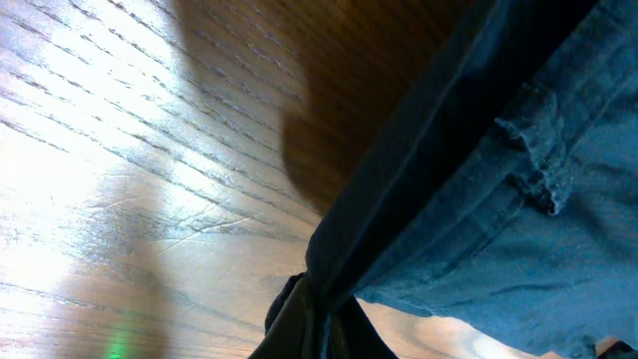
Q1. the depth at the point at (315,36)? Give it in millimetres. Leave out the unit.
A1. 98

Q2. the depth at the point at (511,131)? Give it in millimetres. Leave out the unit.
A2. 142

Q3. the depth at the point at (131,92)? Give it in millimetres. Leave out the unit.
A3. 95

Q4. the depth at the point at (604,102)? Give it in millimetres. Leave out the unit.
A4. 143

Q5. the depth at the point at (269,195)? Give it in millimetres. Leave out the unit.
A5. 131

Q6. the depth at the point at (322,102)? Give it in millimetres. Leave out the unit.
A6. 112

